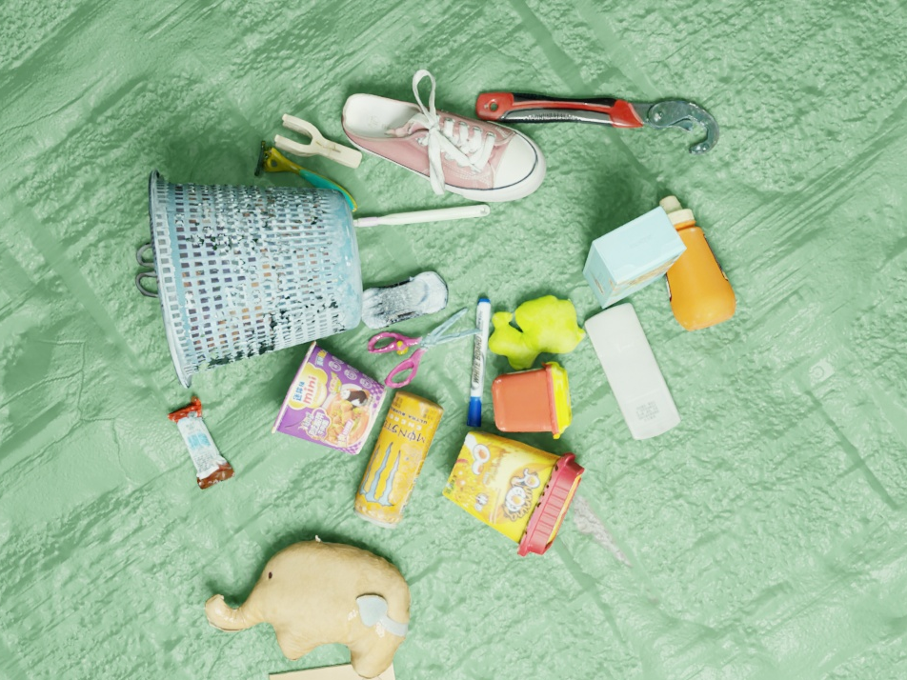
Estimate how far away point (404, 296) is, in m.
0.978
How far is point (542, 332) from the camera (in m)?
0.964
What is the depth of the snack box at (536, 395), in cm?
95.3
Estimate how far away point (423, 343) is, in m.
0.969
